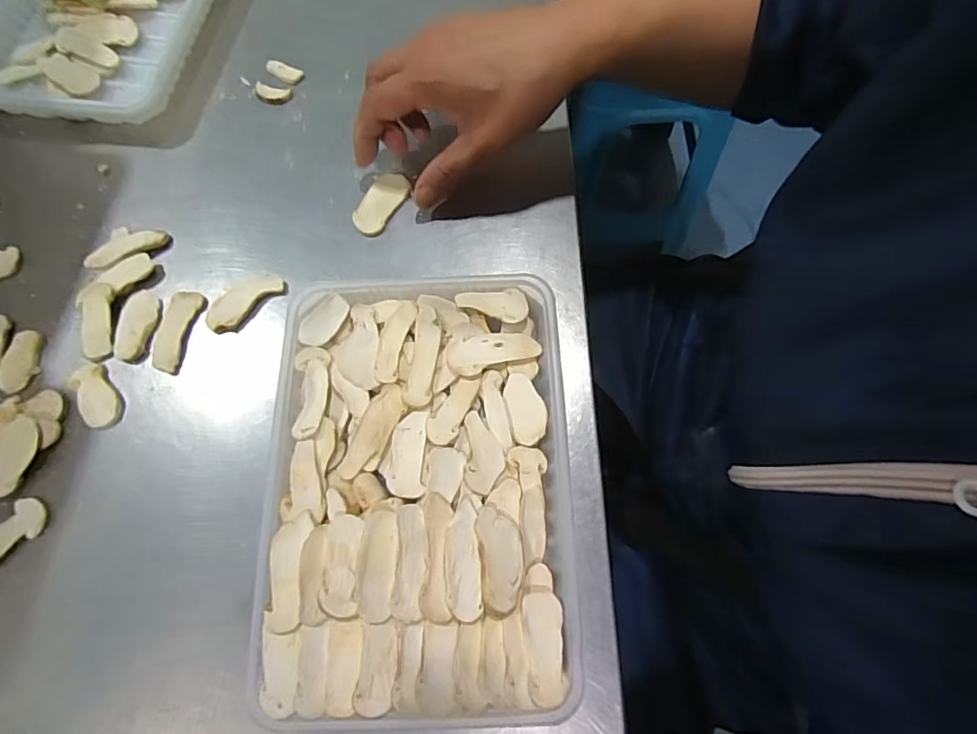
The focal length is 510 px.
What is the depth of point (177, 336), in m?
0.323
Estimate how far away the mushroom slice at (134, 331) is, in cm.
32.6
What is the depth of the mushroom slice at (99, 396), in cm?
31.3
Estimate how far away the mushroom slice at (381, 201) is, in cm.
35.3
